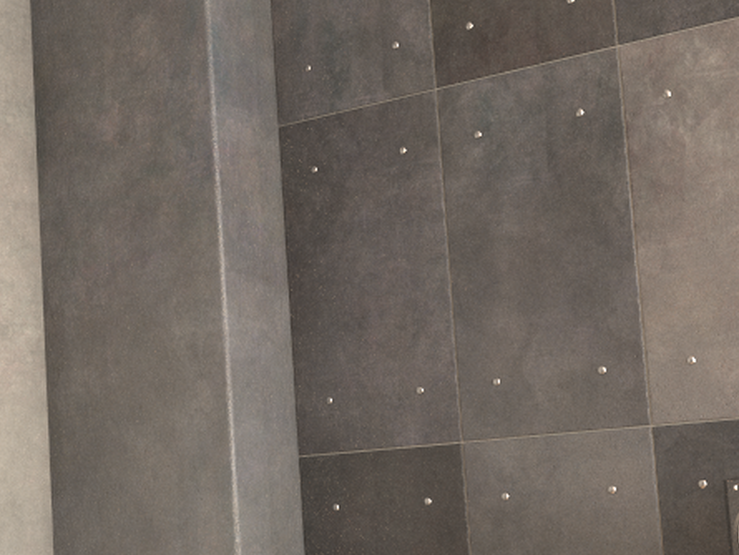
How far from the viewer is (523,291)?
402 cm

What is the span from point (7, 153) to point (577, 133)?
1.83 m

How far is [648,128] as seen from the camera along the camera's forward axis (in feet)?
12.6

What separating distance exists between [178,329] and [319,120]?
30.0 inches

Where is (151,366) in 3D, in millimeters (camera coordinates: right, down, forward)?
(-642, 264, 4407)

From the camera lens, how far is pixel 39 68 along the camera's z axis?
15.7ft

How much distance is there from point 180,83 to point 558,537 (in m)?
1.74

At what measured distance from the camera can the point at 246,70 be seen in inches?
177

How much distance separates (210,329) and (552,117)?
3.81 feet

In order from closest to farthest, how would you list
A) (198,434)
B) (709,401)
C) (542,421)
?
1. (709,401)
2. (542,421)
3. (198,434)

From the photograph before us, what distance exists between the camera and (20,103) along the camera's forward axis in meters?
4.73

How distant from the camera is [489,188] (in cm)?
411

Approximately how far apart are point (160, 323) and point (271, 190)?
524 millimetres

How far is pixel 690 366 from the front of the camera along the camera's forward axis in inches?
146

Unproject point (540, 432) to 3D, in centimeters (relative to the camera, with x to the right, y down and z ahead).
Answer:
(47, 42, 396)

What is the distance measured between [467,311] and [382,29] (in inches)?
35.3

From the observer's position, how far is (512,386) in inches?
158

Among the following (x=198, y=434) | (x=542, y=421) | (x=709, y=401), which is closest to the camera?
(x=709, y=401)

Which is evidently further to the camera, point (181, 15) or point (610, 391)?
point (181, 15)

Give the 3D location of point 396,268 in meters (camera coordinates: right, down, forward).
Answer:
(0.08, -0.03, 4.28)

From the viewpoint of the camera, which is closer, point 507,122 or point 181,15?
point 507,122

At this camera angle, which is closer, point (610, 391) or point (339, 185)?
point (610, 391)

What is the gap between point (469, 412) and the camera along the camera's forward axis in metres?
4.10
